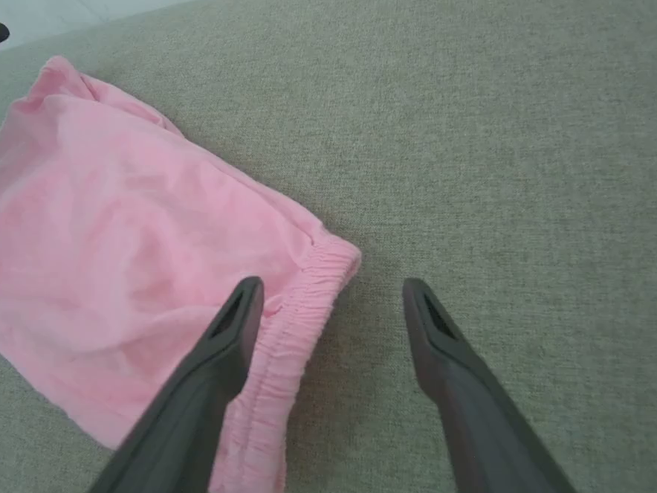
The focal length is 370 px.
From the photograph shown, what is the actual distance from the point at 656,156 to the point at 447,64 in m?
0.115

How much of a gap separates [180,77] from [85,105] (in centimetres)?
6.8

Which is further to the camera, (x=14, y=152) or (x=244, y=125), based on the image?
(x=14, y=152)

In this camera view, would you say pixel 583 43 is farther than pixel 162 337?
Yes

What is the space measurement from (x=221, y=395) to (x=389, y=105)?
181mm

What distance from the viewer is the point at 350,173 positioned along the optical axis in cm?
19.2

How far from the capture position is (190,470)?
6.2 cm

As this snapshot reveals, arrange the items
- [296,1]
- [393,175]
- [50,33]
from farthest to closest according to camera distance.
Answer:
[50,33] → [296,1] → [393,175]

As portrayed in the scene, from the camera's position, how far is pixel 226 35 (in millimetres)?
287

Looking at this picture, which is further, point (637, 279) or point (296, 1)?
point (296, 1)

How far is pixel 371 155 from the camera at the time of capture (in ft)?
0.637

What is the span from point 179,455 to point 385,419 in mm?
106

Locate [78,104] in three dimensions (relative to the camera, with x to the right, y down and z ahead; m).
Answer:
(-0.169, -0.096, 0.243)

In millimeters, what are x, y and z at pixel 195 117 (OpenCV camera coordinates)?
(-89, -86, 243)

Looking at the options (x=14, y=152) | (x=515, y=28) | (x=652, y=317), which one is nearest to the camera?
(x=652, y=317)

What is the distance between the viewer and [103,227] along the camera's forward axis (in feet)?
0.626

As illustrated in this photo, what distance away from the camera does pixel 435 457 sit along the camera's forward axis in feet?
0.461

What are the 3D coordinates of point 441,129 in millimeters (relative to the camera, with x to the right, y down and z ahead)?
(59, -62, 191)

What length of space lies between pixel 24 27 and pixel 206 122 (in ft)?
1.966

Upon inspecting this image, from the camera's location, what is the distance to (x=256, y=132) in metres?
0.222

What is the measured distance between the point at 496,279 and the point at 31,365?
22.4 centimetres

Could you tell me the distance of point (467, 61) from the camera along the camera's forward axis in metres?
0.208

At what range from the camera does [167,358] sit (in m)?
0.157
